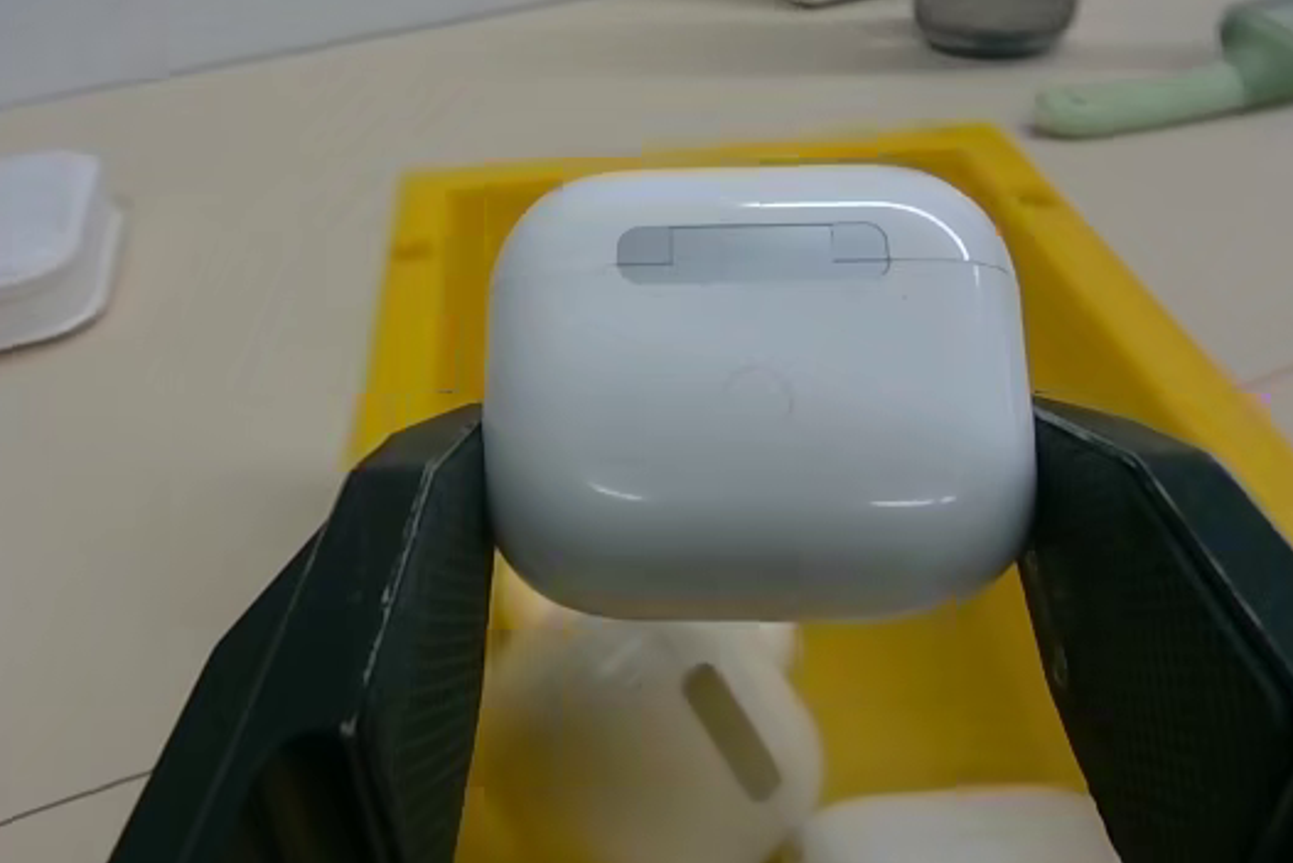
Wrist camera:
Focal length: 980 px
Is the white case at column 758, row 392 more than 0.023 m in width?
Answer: Yes
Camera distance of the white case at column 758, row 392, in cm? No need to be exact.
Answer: About 9 cm.
